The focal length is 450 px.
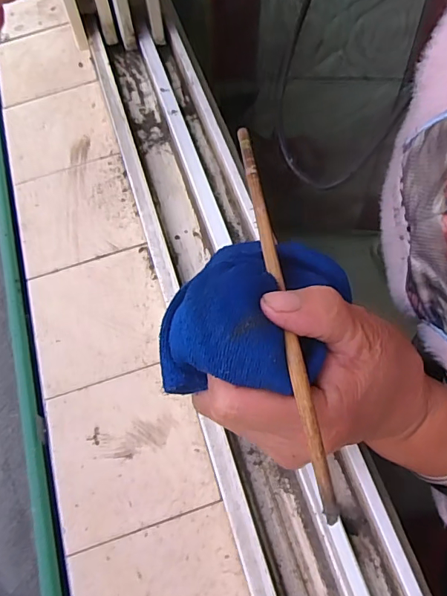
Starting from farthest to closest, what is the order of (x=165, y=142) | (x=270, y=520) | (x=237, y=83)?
(x=237, y=83) > (x=165, y=142) > (x=270, y=520)

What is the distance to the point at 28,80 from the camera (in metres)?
0.459

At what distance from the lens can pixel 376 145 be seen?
1.030 meters

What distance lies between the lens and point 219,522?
0.277m

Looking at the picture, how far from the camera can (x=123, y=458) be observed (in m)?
0.299

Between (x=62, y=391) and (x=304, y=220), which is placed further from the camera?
(x=304, y=220)

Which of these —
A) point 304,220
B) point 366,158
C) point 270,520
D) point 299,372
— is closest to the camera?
point 299,372

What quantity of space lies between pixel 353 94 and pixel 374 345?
0.909 metres

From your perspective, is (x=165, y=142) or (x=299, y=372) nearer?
(x=299, y=372)

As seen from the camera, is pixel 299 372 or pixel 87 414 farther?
pixel 87 414

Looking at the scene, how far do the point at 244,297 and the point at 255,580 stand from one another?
0.146 m

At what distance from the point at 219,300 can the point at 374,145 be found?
98.0 centimetres

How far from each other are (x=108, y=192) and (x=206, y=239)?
0.110m

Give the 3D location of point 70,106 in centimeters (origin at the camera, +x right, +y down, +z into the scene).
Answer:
(-14.6, -18.2, 43.5)

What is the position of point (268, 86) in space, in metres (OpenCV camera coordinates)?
(0.094, -0.439, 0.936)

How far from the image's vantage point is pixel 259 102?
3.153 ft

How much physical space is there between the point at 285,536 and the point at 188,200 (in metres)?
0.245

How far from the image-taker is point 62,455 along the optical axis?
302 mm

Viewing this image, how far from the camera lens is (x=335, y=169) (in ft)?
3.554

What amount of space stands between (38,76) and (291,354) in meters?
0.427

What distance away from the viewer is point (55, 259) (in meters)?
0.367

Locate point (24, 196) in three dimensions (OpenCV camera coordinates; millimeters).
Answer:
(-173, -88, 399)

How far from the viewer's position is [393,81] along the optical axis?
0.925 metres
